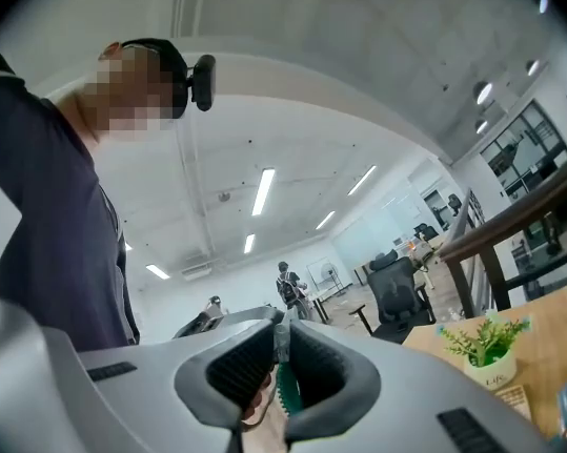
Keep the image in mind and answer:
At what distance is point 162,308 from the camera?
381.8 cm

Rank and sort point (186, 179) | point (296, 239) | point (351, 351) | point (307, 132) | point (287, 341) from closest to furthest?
point (351, 351)
point (287, 341)
point (186, 179)
point (307, 132)
point (296, 239)

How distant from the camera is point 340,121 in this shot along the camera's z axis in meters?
2.96

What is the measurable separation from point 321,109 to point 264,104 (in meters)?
1.11

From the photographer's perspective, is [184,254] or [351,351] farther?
[184,254]

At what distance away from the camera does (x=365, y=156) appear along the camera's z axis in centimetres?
419.8

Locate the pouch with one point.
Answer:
[288,389]

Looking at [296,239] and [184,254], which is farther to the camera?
[296,239]

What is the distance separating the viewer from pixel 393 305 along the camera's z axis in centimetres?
124.1

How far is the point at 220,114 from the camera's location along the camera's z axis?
6.473ft

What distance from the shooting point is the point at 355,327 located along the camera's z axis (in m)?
2.35

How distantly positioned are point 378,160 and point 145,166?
5693mm

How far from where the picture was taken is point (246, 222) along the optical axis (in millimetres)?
4600

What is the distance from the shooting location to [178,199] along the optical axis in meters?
2.74

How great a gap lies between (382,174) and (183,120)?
17.322 ft

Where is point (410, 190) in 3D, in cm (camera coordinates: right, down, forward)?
(354.0, -107.4, 373.6)

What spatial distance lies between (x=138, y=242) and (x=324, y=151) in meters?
4.88

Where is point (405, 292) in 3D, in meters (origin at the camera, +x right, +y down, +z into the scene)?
(1.157, 0.599, 1.197)
